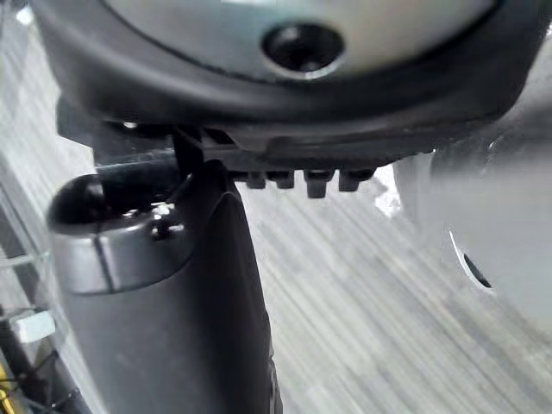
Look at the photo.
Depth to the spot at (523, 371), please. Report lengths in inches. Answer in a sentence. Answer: From the lens, the spot at (523, 371) is about 26.6 inches away.
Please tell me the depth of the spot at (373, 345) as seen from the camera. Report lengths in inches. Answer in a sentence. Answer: The spot at (373, 345) lies at roughly 33.4 inches from the camera.
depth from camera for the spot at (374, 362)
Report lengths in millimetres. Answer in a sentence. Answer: In this image, the depth of the spot at (374, 362) is roughly 868 millimetres.
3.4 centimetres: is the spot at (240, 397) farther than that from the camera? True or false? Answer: true
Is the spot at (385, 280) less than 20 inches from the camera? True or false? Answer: false
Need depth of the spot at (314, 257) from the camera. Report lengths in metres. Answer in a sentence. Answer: The depth of the spot at (314, 257) is 0.842 metres.
